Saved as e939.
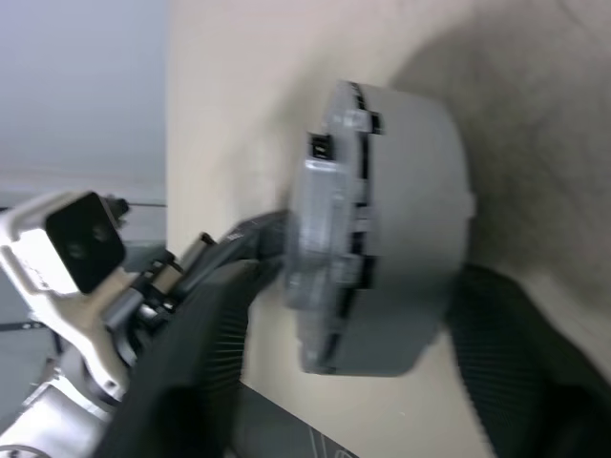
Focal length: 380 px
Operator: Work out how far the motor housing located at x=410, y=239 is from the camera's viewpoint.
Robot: 8 centimetres
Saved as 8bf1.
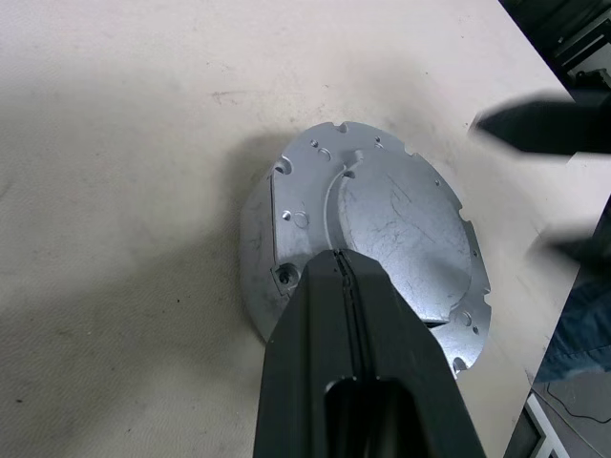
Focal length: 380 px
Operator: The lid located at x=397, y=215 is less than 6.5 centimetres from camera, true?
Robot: no
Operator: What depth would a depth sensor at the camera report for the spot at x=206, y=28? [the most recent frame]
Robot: 16 centimetres
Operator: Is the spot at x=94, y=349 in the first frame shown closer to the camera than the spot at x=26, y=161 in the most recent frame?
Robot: no
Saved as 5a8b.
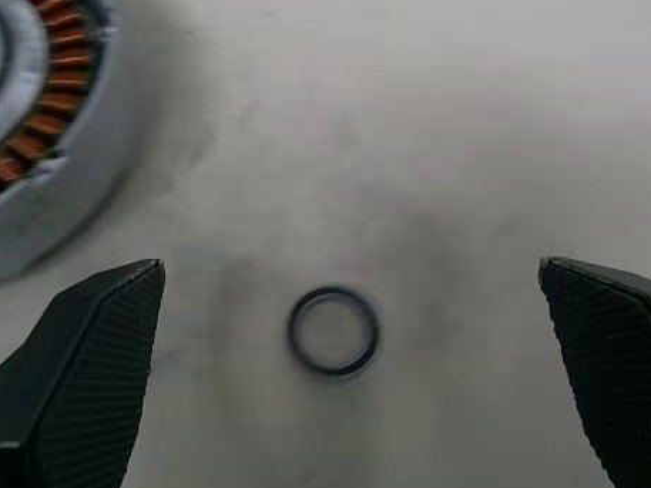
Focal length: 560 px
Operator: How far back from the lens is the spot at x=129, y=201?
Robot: 12 centimetres
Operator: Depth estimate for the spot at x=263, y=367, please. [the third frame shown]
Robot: 11 centimetres
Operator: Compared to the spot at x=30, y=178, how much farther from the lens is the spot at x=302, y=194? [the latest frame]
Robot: 3 centimetres
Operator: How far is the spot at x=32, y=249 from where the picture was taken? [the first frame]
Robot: 15 centimetres
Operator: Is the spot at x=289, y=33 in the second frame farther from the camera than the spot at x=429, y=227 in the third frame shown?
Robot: yes
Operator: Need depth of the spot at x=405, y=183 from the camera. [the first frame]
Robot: 8 centimetres
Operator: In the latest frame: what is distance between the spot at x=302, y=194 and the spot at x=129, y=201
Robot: 4 centimetres
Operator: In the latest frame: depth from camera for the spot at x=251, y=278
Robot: 12 centimetres
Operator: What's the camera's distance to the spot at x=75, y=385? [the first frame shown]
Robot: 18 centimetres
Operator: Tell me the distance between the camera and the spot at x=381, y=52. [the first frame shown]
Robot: 14 centimetres
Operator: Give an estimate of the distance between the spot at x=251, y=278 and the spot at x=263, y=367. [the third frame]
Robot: 2 centimetres
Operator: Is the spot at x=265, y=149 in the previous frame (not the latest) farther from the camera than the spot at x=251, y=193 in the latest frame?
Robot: yes
